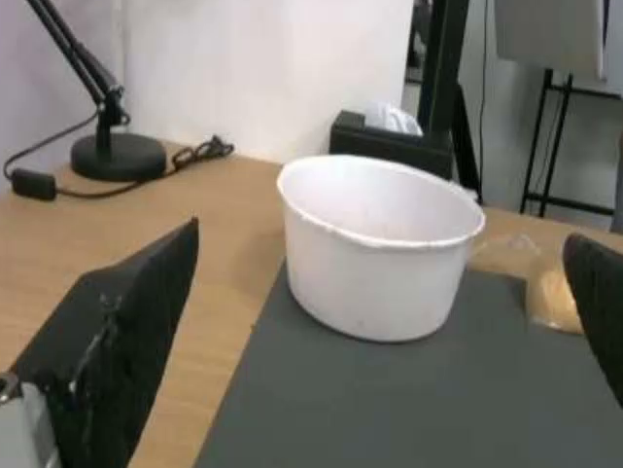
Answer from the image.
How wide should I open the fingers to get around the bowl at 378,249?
18.4 centimetres
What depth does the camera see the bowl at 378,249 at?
42.2 centimetres
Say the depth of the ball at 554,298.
53.5 centimetres
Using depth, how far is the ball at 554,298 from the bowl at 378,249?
24.1 centimetres
